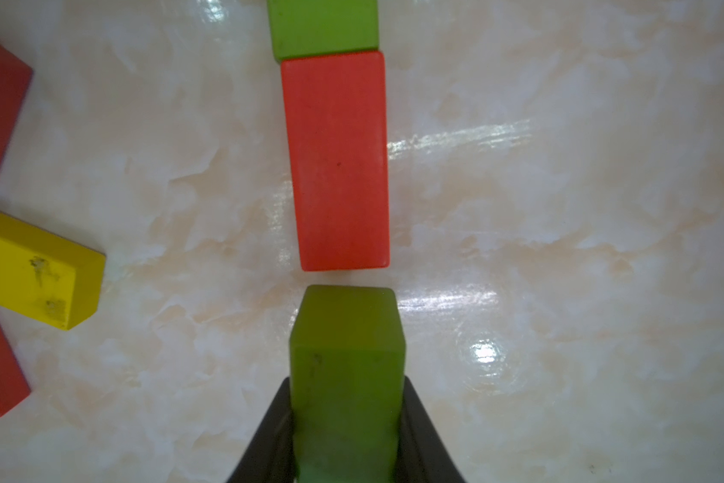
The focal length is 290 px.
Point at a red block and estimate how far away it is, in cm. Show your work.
Pixel: (339, 161)
Opposite edges: (291, 166), (387, 158)
Span in pixels = √((387 - 291)² + (166 - 158)²) = 96 px
Real span ≈ 2.9 cm
Distance from the camera = focal length · real span / span in pixels = 290 · 2.9 / 96 = 8.8 cm
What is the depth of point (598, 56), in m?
0.10
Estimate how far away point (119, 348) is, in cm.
14.2
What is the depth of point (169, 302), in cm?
13.4
